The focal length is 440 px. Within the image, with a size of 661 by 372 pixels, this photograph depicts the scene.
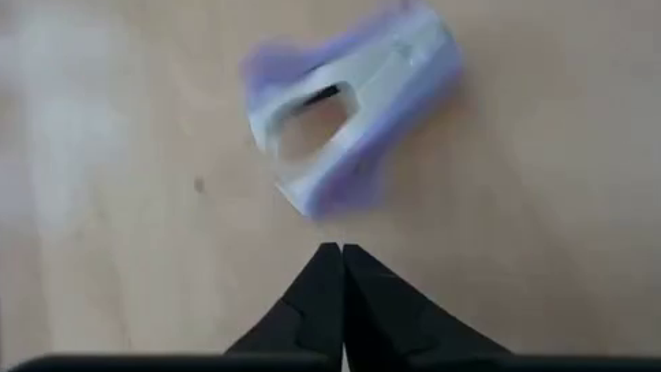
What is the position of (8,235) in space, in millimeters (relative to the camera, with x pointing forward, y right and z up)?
(208, -159, -25)

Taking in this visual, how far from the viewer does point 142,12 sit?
7.25 inches

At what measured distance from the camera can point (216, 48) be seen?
6.29 inches

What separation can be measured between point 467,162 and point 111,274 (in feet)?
0.45

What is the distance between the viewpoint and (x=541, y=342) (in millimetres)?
98

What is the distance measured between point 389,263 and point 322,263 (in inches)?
1.19

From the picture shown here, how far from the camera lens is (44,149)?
8.04 inches

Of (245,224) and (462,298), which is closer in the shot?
(462,298)

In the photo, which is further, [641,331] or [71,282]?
[71,282]

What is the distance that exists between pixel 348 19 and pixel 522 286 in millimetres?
88

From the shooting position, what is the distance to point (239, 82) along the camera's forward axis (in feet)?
0.50

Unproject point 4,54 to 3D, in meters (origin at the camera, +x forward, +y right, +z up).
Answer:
(0.240, -0.185, 0.075)

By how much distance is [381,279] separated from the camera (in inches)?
3.36

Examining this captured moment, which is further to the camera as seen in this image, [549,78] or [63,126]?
[63,126]

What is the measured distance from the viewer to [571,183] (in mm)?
101

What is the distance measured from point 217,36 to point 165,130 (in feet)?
0.13

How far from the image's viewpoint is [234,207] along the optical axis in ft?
0.47

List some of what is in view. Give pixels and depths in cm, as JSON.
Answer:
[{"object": "staple remover", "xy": [351, 101], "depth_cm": 12.2}]
